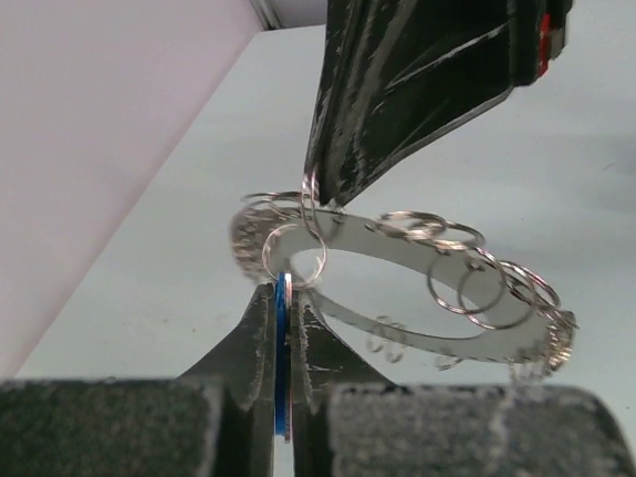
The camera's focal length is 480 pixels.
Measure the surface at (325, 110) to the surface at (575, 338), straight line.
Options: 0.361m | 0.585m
0.361m
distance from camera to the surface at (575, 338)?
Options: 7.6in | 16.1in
16.1in
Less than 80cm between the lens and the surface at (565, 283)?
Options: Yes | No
Yes
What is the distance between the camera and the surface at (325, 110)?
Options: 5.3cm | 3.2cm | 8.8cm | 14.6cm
14.6cm
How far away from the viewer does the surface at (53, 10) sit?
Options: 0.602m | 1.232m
0.602m
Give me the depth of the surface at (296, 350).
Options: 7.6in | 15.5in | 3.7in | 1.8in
3.7in
